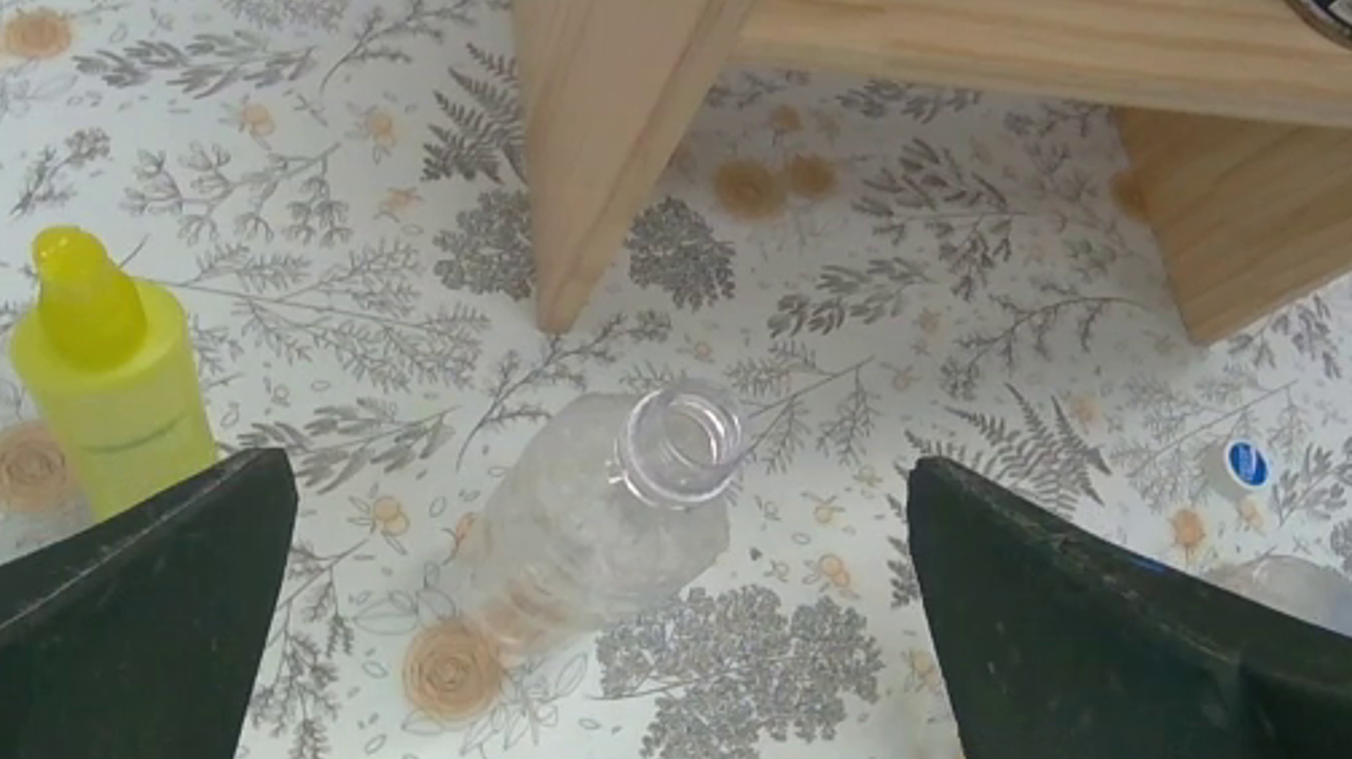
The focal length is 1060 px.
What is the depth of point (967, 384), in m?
0.547
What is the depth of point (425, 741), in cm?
40.7
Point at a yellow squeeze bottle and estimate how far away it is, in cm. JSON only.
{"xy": [105, 382], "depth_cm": 26.7}
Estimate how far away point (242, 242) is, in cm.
47.1
